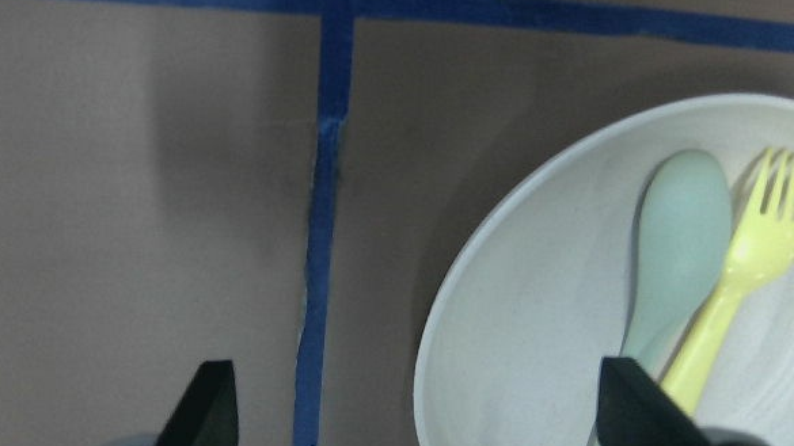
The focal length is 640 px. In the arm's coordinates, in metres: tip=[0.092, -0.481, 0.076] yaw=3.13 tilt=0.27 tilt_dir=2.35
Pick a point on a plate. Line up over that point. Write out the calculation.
Plate: pixel (530, 308)
Spot straight below the gripper: (366, 254)
Error right in the image ≈ 0.064 m
Error up in the image ≈ -0.031 m
Image right, in the arm's axes = (cos(yaw), sin(yaw)) = (cos(3.13), sin(3.13)) = (-1.000, 0.012)
Image up, in the arm's axes = (-sin(yaw), cos(yaw)) = (-0.012, -1.000)
Move = error right * image right + error up * image up = 0.064 * (-1.000, 0.012) + (-0.031) * (-0.012, -1.000) = (-0.064, 0.032) m
Goal = tip + move = (0.092, -0.481) + (-0.064, 0.032) = (0.028, -0.449) m
Length of the move = sqrt((-0.064)^2 + 0.032^2) = 0.072 m
Lined up before the move (within 0.02 m)? 0.072 >= 0.02, so no
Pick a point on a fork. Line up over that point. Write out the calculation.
Fork: pixel (759, 256)
Spot straight below the gripper: (366, 254)
Error right in the image ≈ 0.144 m
Error up in the image ≈ -0.008 m
Image right, in the arm's axes = (cos(yaw), sin(yaw)) = (cos(3.13), sin(3.13)) = (-1.000, 0.012)
Image up, in the arm's axes = (-sin(yaw), cos(yaw)) = (-0.012, -1.000)
Move = error right * image right + error up * image up = 0.144 * (-1.000, 0.012) + (-0.008) * (-0.012, -1.000) = (-0.144, 0.010) m
Goal = tip + move = (0.092, -0.481) + (-0.144, 0.010) = (-0.052, -0.471) m
Length of the move = sqrt((-0.144)^2 + 0.010^2) = 0.144 m
Lined up before the move (within 0.02 m)? 0.144 >= 0.02, so no
